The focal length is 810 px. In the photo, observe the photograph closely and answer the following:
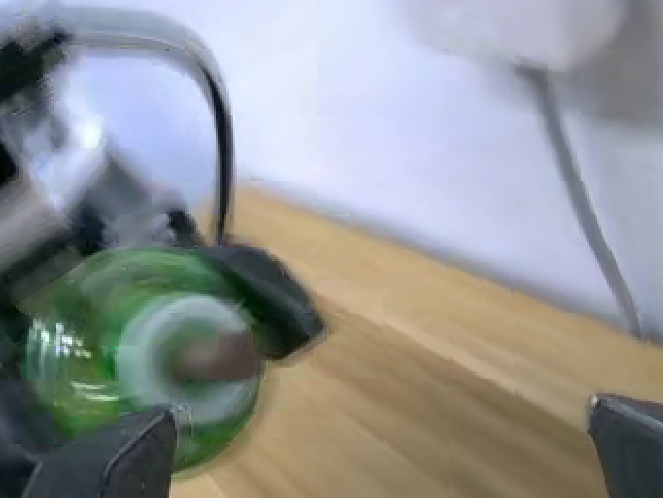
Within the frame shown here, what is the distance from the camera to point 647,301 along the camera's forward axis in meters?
0.38

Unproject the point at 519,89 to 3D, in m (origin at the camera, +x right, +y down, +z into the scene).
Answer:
(0.081, -0.068, 0.357)

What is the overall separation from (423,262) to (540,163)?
6.62 inches

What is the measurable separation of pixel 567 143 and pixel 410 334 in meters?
0.18

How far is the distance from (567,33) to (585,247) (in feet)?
0.52

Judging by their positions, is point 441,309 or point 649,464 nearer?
point 649,464

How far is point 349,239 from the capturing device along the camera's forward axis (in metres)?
0.60

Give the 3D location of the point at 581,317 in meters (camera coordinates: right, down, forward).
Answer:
(0.130, 0.036, 0.420)

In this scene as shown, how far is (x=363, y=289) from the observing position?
0.55 m

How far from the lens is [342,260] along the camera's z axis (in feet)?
1.93

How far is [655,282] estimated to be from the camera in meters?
0.36

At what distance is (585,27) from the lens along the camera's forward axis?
0.26m

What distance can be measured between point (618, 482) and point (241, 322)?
3.49 inches

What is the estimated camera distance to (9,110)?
0.23 meters

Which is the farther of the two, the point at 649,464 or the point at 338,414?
the point at 338,414

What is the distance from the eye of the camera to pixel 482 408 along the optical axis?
0.42 meters

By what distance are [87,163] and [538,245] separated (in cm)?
24.9

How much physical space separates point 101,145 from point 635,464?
19.9 cm

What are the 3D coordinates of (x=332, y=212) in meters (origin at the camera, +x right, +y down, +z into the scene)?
(0.000, -0.026, 0.609)

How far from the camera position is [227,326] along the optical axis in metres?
0.16
